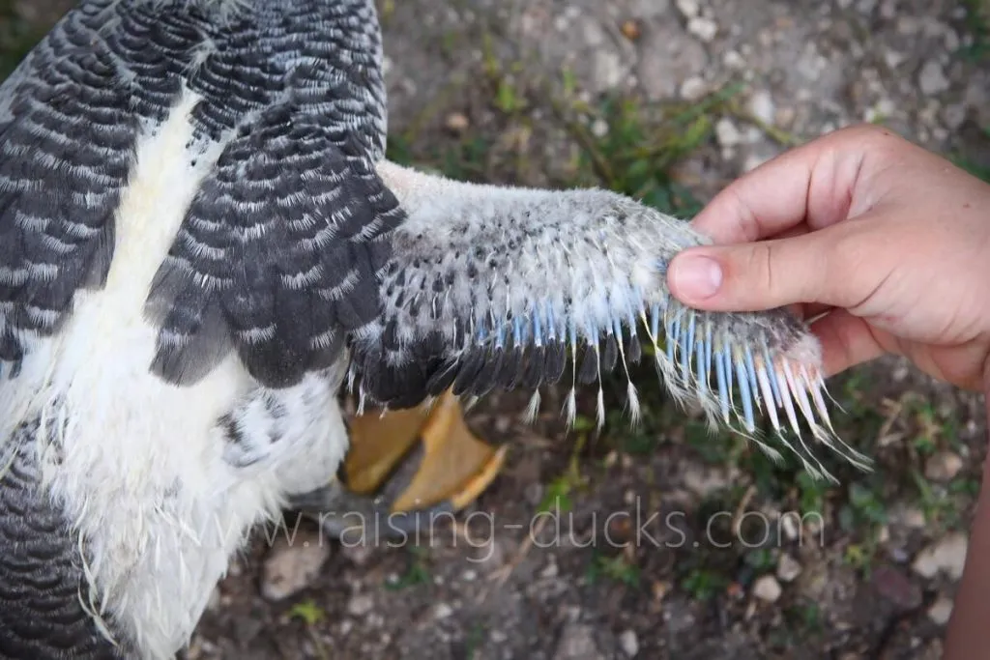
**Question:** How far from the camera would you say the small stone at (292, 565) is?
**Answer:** 44.3 centimeters

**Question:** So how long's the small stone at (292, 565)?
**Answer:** 3.0 centimeters

